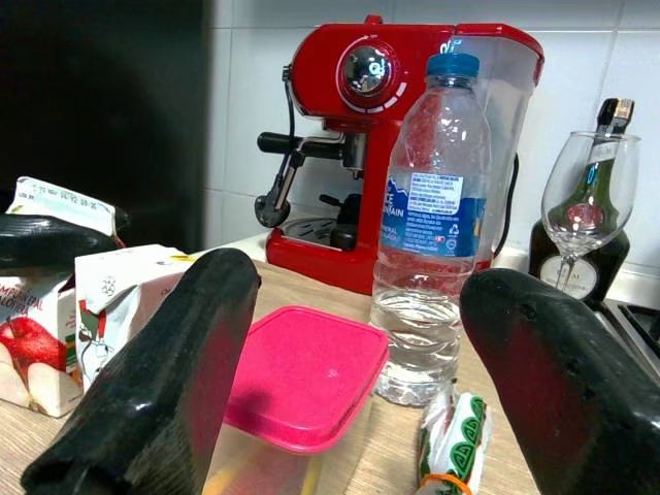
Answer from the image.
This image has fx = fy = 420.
Distance from camera: which is greater, the point at <298, 364> or the point at <615, 42>?
=> The point at <615, 42>
Distance from camera: which is greater, the point at <539, 442> or the point at <208, 209>?
=> The point at <208, 209>
Compute the depth of the point at <429, 44> in camera coordinates.
=> 15.4 inches
